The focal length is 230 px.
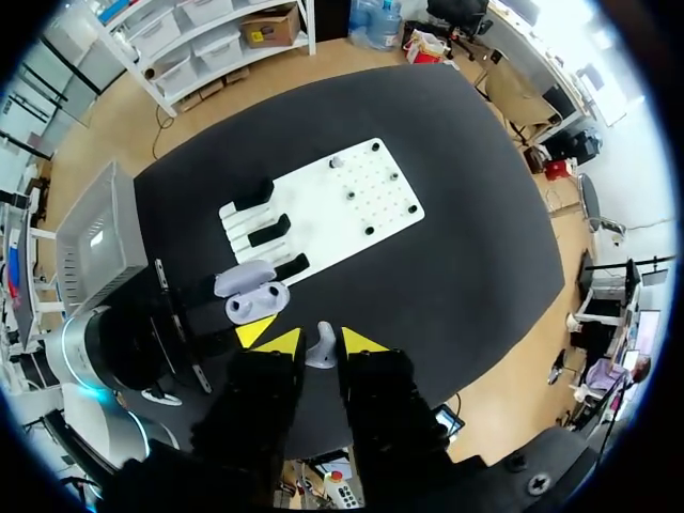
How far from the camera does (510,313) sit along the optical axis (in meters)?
0.332

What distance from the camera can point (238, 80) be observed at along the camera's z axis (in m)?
1.204

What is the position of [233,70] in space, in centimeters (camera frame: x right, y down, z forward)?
(-65.5, -123.5, 108.4)

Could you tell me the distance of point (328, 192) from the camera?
1.113ft

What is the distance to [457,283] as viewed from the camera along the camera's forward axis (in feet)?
1.101

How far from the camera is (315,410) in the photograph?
311 mm

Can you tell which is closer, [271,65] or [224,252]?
[224,252]

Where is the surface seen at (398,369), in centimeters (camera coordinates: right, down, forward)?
(2.7, 4.6, 7.6)

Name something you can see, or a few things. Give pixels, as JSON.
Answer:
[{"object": "white earbud", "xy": [320, 347]}]

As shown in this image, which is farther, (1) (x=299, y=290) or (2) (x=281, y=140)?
(2) (x=281, y=140)

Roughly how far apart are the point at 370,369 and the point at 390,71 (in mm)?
556

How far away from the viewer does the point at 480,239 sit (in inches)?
13.53

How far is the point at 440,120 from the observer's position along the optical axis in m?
0.368

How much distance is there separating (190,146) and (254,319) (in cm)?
39.0

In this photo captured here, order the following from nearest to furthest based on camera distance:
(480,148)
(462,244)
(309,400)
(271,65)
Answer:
(309,400), (462,244), (480,148), (271,65)

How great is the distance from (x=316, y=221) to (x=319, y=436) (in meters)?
0.381

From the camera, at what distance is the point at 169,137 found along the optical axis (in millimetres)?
1156

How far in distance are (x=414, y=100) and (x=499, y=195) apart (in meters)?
0.262
